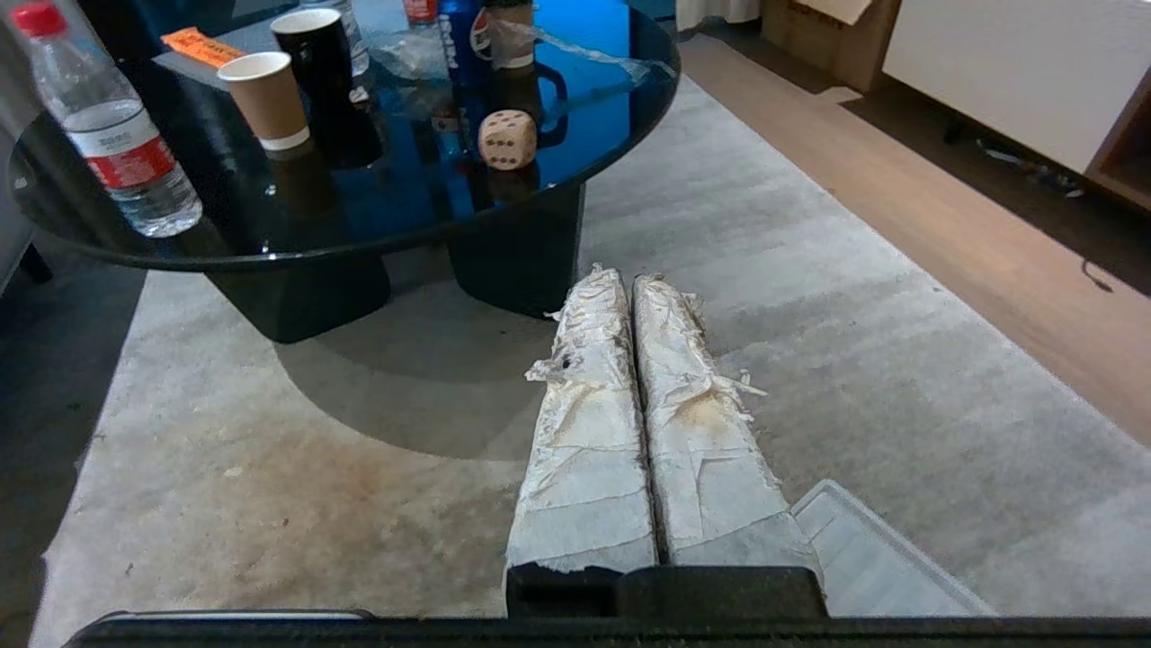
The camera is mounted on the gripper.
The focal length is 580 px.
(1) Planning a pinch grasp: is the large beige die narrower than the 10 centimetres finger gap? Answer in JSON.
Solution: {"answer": true}
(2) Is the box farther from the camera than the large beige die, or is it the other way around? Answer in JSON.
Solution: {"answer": "box"}
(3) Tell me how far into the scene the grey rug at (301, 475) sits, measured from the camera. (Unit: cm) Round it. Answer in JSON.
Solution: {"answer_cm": 88}
